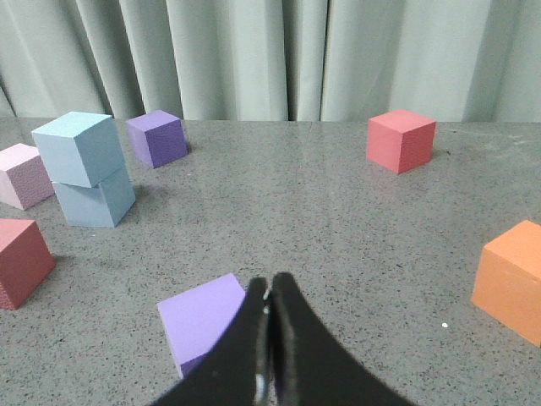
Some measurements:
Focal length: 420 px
Query: Would a right-to-left scan of this photo reach the lilac cube at <198, 315> before the orange cube at <508, 282>?
Result: no
Query: Which side of the frame should the arm head for if it wants to touch the purple cube at <155, 133>: left or right?
Result: left
Query: Which direction should the lilac cube at <198, 315> be nudged, left or right, to bring it sideways toward the orange cube at <508, 282> in the picture?
Result: right
Query: Want the purple cube at <155, 133> farther from the image centre? Push it from which side, right or left?
Result: right
